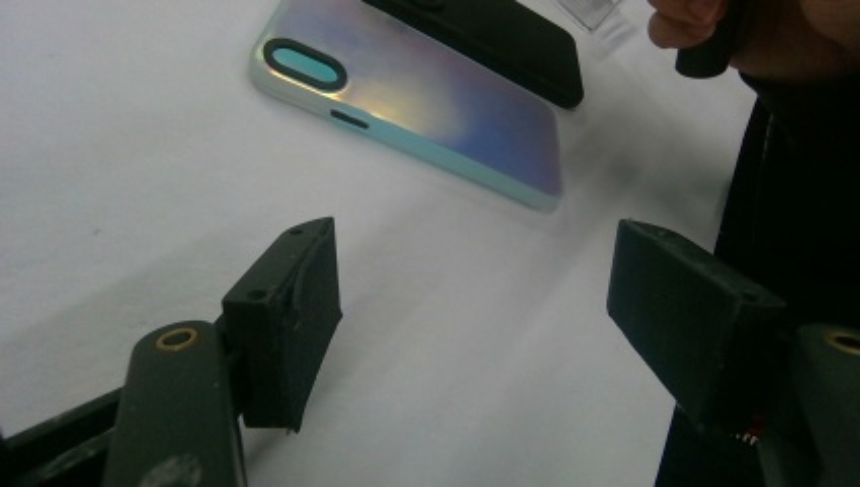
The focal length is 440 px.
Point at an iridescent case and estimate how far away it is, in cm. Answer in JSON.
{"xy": [345, 61], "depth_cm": 18.6}
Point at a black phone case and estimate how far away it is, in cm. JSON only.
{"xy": [491, 29], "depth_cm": 25.8}
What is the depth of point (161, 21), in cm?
16.7
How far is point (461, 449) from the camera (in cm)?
13.7
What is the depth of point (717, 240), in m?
0.279
